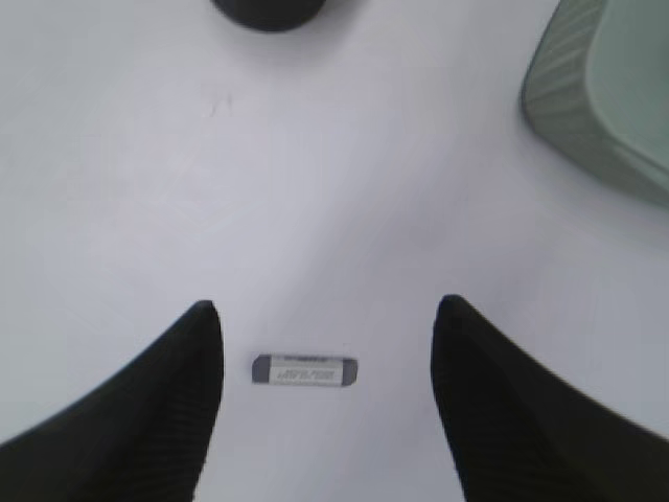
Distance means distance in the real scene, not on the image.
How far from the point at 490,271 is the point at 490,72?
0.404 ft

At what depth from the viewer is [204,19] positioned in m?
0.292

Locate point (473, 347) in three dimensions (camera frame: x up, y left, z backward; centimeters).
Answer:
(-2.1, -2.5, -9.4)

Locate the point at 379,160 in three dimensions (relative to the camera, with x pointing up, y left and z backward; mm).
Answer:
(43, -26, -312)

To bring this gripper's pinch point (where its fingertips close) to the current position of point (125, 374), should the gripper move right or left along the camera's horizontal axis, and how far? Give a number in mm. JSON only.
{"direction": "left", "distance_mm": 34}

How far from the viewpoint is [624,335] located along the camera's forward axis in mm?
342

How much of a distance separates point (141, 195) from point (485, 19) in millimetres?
229

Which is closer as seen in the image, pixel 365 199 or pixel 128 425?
pixel 128 425

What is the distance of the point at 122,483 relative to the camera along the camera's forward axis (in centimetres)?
6.5

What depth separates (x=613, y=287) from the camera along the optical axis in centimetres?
33.8

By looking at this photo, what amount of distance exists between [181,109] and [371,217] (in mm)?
128

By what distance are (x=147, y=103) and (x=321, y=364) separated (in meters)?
0.183

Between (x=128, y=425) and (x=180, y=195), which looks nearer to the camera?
(x=128, y=425)

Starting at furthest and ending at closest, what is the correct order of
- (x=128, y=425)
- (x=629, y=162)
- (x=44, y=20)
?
1. (x=44, y=20)
2. (x=629, y=162)
3. (x=128, y=425)

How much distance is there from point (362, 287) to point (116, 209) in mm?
152

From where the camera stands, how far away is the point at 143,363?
90mm

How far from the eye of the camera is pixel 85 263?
11.74 inches

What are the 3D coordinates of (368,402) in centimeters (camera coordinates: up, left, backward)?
(-10.8, -2.0, -32.7)

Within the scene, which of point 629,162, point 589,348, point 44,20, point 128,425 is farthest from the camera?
point 589,348

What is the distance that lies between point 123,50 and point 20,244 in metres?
0.124

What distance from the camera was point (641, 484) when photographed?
56mm

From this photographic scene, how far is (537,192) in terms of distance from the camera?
1.070 ft

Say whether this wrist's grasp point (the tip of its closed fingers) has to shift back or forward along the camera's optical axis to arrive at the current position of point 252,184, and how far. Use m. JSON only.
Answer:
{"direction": "forward", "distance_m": 0.184}

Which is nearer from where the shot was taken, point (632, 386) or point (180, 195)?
point (180, 195)

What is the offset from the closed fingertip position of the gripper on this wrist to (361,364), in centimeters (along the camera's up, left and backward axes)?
(-5.8, -1.6, -20.3)

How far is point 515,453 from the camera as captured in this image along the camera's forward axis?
0.250 feet

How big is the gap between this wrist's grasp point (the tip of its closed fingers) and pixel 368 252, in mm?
197
